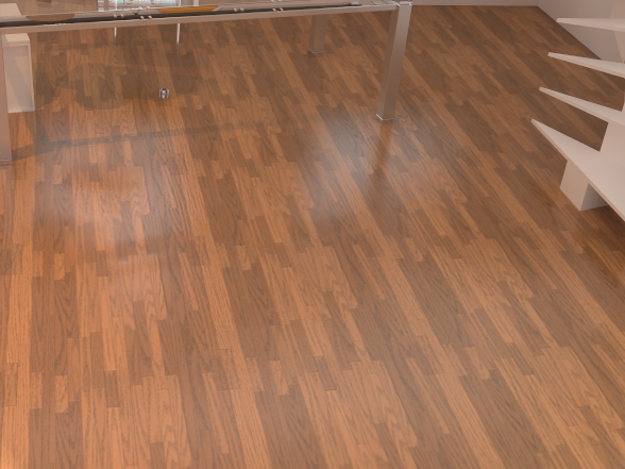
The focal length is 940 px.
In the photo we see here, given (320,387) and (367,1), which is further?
(367,1)

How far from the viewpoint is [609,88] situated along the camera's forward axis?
622cm

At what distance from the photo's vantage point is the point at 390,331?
3.84 metres

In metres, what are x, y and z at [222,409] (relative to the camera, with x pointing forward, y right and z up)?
(3.35, -0.32, -0.63)

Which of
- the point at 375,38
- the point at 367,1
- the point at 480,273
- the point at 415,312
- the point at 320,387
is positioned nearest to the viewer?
the point at 320,387

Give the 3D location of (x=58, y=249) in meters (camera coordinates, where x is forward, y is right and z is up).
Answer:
(4.09, -1.11, -0.07)

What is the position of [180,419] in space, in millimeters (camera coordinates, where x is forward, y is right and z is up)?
(3291, -466, -652)

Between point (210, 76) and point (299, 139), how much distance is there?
3.08 feet

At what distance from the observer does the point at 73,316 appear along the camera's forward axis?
3710mm

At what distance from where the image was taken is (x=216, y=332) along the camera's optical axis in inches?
146

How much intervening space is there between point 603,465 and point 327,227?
5.58ft

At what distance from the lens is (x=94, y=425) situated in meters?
3.22

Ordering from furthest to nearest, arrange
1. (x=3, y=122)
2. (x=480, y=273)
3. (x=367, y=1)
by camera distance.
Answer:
(x=367, y=1) > (x=3, y=122) > (x=480, y=273)

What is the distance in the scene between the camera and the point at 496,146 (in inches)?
211

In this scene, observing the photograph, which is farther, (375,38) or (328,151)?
(375,38)

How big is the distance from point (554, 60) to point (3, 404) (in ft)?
15.2

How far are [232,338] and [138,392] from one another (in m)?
0.47

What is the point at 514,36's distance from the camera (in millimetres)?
6882

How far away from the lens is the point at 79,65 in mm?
5750

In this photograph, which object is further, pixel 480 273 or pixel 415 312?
pixel 480 273

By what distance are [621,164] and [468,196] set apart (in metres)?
0.80

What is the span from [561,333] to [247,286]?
1.32 m

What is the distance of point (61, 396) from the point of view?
3.32 metres
